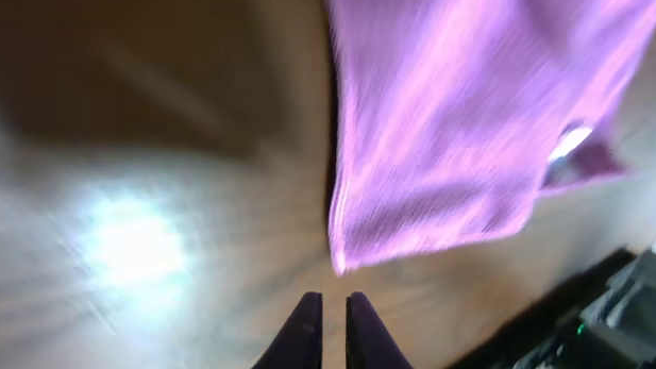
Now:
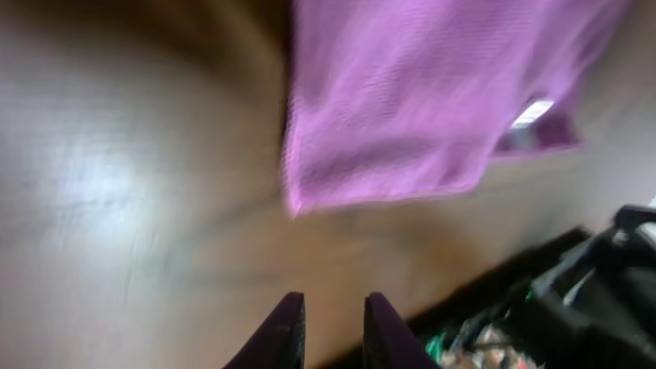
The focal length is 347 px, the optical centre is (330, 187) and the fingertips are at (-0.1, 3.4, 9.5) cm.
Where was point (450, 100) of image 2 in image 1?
[492, 145]
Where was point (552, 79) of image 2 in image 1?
[588, 106]
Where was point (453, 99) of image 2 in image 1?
[495, 144]
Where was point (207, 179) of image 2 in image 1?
[255, 249]
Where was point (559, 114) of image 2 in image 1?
[599, 140]
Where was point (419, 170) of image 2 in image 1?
[465, 218]
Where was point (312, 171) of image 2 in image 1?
[358, 230]
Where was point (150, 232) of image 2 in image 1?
[197, 308]
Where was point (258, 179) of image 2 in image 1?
[306, 242]
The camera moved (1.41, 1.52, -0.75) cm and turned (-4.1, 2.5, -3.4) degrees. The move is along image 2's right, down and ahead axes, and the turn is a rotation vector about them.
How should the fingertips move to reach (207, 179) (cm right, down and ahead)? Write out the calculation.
In image 1: (255, 249)
Lens distortion: small
Without the rotation = (255, 249) rotated by (4.1, -2.5, 3.4) degrees = (237, 219)
Shift in y = 219 − 179 = 40 px
Pixels from centre = 219 − 187 = 32 px
Depth = (focal length × move down − pixels from centre × move ahead) / shift = (347 × 1.52 − 32 × (-0.75)) / 40 = (527.44 − (-24)) / 40 = 551.44 / 40 = 13.8 cm
Right of the camera = (x − centre x) × depth / focal length = (207 − 330) × 13.8 / 347 = -4.9 cm
Down from the camera = (y − centre y) × depth / focal length = (179 − 187) × 13.8 / 347 = -0.3 cm
Offset = (right, down, depth) − fingertips = (-4.9, -0.3, 13.8) − (-0.1, 3.4, 9.5) = (-4.8, -3.7, 4.3) cm
Between the fingers? no
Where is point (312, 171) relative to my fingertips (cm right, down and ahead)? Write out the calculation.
In image 1: (358, 230)
Lens distortion: small
Without the rotation = (358, 230) rotated by (4.1, -2.5, 3.4) degrees = (341, 206)
Shift in y = 206 − 171 = 35 px
Pixels from centre = 206 − 187 = 19 px
Depth = (focal length × move down − pixels from centre × move ahead) / shift = (347 × 1.52 − 19 × (-0.75)) / 35 = (527.44 − (-14.25)) / 35 = 541.69 / 35 = 15.5 cm
Right of the camera = (x − centre x) × depth / focal length = (312 − 330) × 15.5 / 347 = -0.8 cm
Down from the camera = (y − centre y) × depth / focal length = (171 − 187) × 15.5 / 347 = -0.7 cm
Offset = (right, down, depth) − fingertips = (-0.8, -0.7, 15.5) − (-0.1, 3.4, 9.5) = (-0.7, -4.1, 6.0) cm
Between the fingers? no
